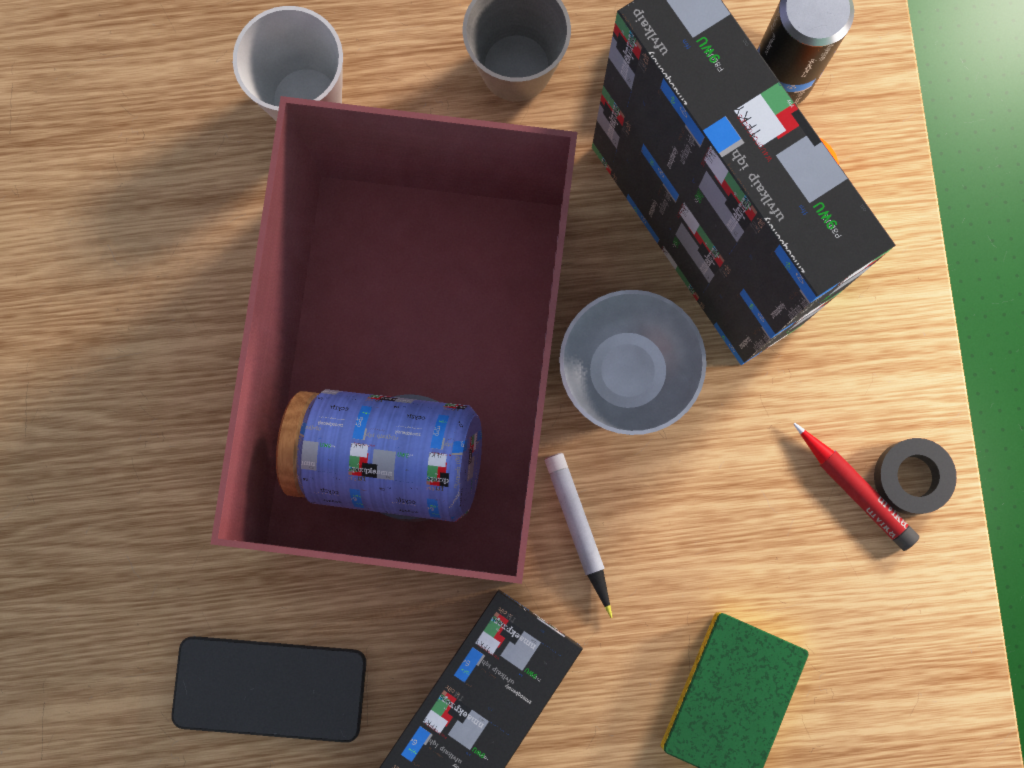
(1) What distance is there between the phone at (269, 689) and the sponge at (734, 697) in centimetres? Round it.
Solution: 34 cm
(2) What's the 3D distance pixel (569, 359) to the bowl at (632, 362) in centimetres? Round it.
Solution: 5 cm
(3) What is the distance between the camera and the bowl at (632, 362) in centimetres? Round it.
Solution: 103 cm
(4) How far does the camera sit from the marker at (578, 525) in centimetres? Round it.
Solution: 100 cm
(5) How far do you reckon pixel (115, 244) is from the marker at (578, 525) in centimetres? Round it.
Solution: 43 cm
